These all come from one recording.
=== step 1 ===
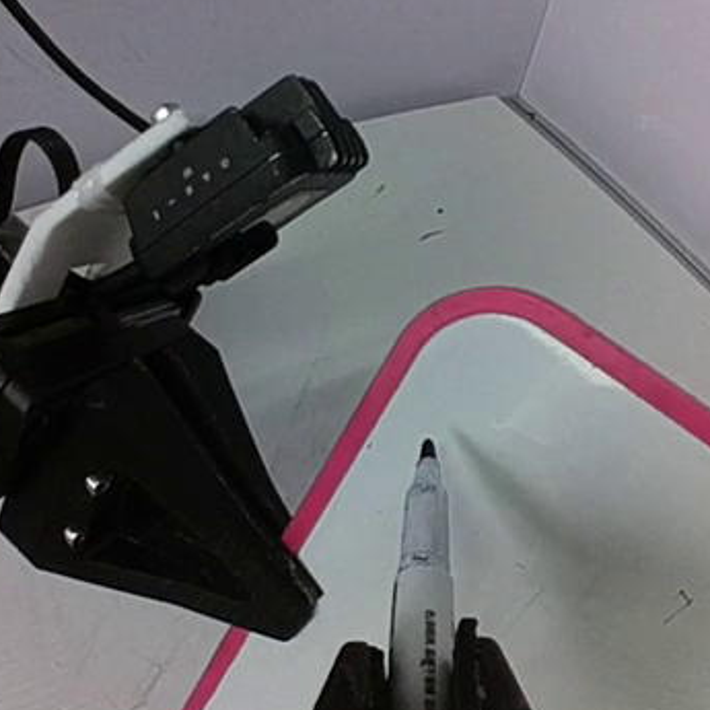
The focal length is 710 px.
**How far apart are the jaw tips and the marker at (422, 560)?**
19 millimeters

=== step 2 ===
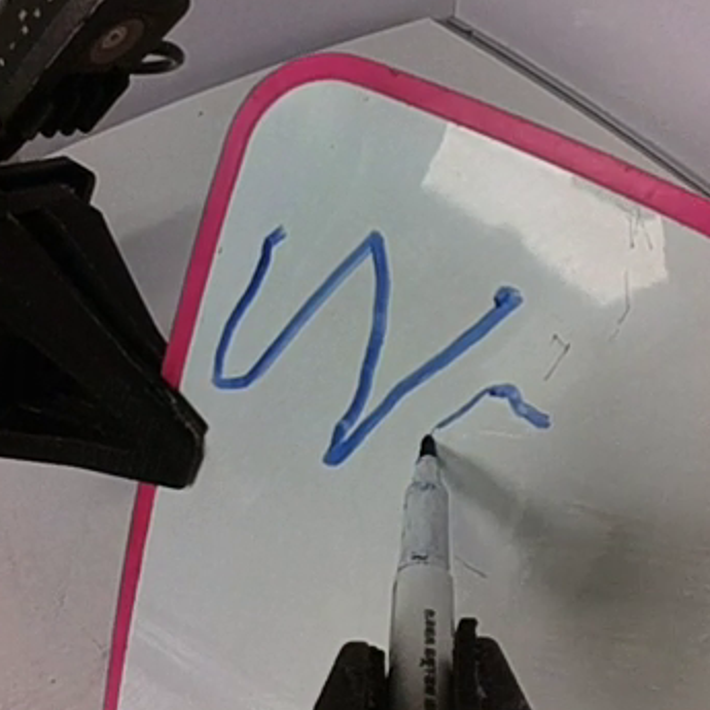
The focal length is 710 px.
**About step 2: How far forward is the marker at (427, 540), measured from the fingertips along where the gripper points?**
25 millimeters

